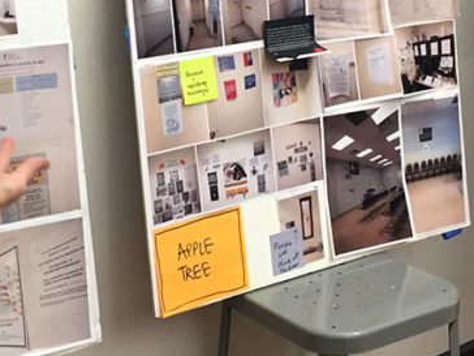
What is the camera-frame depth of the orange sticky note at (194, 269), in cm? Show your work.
Edges: (154, 273), (245, 250)
Physical size across the view ≈ 17.1 cm
Apparent size = √((245 - 154)² + (273 - 250)²) = 94 px
Focal length ≈ 990 px
Distance from the camera = focal length · physical size / apparent size = 990 · 17.1 / 94 = 180.1 cm
